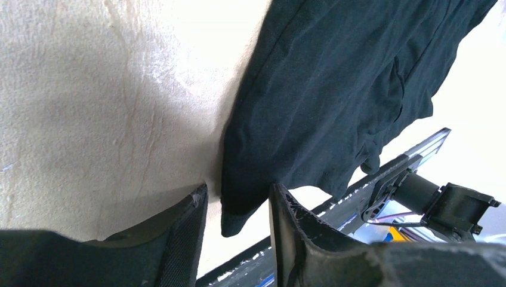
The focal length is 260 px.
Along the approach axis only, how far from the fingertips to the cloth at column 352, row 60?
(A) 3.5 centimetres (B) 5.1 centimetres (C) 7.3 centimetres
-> C
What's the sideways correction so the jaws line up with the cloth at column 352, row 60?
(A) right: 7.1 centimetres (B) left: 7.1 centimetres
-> A
